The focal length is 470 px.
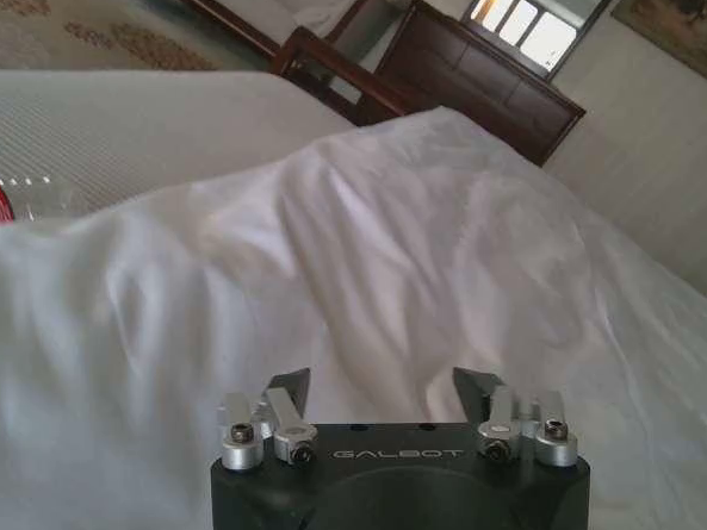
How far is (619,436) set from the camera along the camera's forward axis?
353 mm

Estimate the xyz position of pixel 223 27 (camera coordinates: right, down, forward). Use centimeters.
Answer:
(-86.5, -158.2, 316.6)

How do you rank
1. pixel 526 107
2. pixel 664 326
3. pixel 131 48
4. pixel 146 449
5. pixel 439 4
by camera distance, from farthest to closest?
pixel 439 4 → pixel 526 107 → pixel 131 48 → pixel 664 326 → pixel 146 449

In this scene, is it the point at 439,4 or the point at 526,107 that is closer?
the point at 526,107

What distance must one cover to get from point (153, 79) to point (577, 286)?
2.724ft

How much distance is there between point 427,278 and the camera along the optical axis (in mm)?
387

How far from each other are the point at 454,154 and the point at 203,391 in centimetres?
81.0

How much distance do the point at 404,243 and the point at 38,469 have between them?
12.31 inches

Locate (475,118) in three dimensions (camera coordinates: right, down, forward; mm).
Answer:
(726, -874, 2813)

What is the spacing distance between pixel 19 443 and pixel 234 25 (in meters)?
3.005

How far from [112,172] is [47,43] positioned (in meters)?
1.640

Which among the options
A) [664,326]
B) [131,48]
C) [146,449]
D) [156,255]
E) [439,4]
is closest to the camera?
[146,449]

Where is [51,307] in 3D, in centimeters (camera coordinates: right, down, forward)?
(-11.5, 1.6, 18.0)

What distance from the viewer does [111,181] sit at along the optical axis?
57.4 centimetres

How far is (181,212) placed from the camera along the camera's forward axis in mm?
337

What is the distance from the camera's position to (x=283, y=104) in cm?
120.8

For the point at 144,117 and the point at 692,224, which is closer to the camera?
the point at 144,117

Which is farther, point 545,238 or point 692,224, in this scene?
point 692,224

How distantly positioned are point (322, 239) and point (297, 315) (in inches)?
3.80

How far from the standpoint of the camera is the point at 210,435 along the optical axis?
0.193m

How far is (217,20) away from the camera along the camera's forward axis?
3038mm

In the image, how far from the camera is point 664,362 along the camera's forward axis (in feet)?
1.878

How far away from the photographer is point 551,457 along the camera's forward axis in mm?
124
